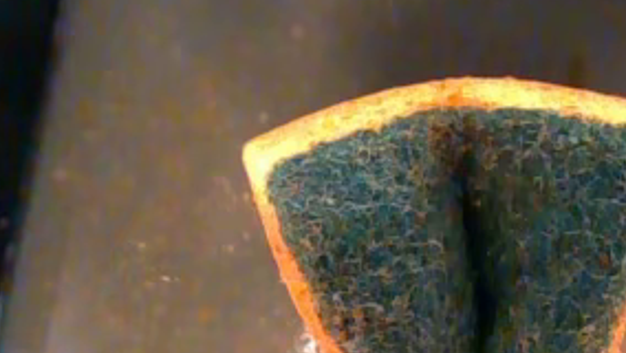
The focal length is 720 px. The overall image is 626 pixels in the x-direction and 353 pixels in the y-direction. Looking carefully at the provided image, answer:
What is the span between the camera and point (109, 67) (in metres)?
0.168

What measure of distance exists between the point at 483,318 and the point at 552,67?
8.6cm

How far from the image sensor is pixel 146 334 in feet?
0.558

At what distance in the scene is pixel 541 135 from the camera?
0.083 metres

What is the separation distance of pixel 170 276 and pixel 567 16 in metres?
0.106

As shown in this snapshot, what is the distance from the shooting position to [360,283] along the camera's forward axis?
8.4 centimetres

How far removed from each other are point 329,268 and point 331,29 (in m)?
0.087

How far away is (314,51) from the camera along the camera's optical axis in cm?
16.2

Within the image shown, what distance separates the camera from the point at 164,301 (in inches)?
6.66

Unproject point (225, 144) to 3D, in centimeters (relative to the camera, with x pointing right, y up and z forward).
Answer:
(-1.8, 0.7, 16.6)

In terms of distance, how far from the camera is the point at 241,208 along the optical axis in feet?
0.543

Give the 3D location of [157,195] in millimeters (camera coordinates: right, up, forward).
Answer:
(-33, -4, 168)

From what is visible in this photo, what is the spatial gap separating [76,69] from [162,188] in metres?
0.031

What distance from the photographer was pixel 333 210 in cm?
8.5

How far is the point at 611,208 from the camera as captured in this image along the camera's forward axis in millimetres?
81

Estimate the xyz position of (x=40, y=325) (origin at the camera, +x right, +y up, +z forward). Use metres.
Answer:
(-0.058, -0.033, 0.173)

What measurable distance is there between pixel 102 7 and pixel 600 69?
110 millimetres
